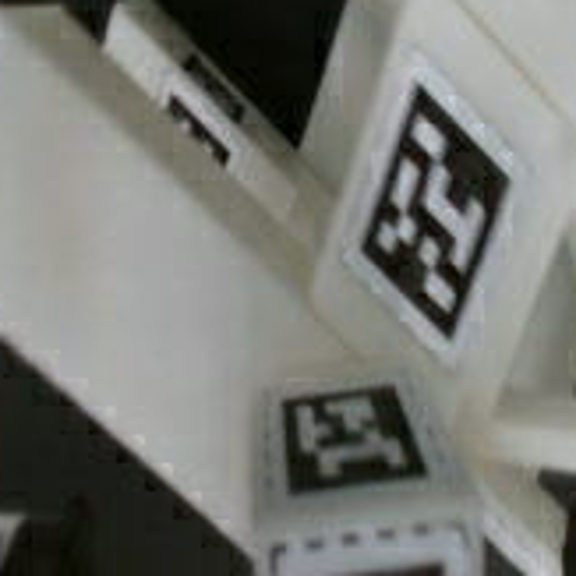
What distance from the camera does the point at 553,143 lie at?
100 mm

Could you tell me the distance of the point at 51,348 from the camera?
0.10 metres

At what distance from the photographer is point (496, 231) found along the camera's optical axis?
0.337 ft

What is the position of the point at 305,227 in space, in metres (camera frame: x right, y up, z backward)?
(0.005, 0.010, -0.168)

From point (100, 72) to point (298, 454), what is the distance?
59 millimetres

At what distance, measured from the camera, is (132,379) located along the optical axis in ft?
0.34

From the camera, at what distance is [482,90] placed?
0.324ft

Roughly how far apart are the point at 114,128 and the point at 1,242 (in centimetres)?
2.3

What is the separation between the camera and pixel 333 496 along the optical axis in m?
0.08

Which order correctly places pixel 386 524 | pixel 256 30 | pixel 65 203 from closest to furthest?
1. pixel 386 524
2. pixel 65 203
3. pixel 256 30

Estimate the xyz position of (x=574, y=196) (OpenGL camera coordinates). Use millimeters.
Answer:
(57, 10, -110)

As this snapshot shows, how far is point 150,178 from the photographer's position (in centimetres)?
9.8

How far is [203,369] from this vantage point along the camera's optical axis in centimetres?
10.4

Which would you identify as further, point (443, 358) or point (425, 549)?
point (443, 358)

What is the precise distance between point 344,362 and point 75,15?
136 mm

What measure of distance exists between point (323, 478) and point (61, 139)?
0.183ft

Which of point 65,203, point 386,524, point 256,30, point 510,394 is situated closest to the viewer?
point 386,524

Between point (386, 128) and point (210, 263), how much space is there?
0.04 meters

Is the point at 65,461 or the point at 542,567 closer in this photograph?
the point at 542,567

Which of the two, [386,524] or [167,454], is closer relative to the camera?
[386,524]

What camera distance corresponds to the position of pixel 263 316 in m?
0.10

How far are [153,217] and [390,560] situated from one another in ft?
0.17

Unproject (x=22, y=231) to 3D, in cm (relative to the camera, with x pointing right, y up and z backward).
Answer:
(-4.7, 0.6, -9.9)
